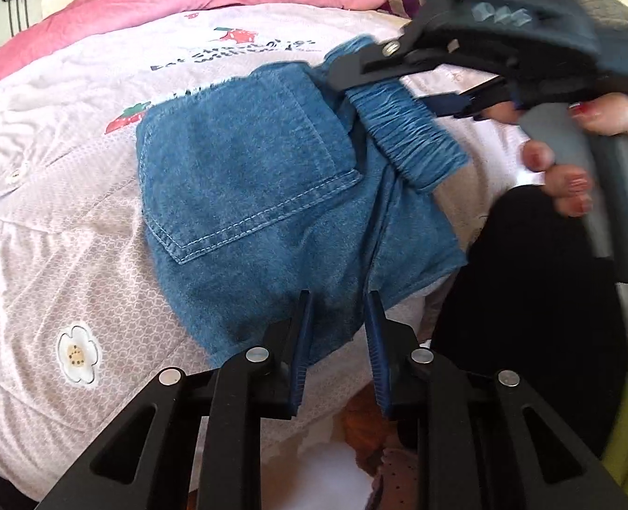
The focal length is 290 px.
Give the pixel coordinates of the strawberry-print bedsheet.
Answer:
(57, 214)

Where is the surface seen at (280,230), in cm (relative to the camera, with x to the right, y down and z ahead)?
(-1.5, -1.1, 12.5)

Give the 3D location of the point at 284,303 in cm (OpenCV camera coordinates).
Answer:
(-1.3, 2.1, 12.3)

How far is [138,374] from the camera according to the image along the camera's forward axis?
0.381 ft

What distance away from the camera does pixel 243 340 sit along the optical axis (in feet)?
0.374

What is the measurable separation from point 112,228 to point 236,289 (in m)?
0.097

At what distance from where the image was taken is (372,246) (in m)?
0.134

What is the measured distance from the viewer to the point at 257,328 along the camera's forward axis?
0.387ft

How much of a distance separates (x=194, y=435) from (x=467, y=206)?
0.745 ft

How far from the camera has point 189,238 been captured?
12.2cm

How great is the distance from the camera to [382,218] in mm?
134

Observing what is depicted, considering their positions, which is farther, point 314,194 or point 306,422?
point 306,422

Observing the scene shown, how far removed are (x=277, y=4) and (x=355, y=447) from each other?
0.967 metres

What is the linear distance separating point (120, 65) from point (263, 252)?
435 millimetres

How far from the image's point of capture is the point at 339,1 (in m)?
0.675

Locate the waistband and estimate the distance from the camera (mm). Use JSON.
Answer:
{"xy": [407, 135], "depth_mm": 128}

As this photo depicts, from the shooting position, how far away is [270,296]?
0.123 m

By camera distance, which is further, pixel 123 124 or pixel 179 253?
pixel 123 124

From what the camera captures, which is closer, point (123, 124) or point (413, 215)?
point (413, 215)
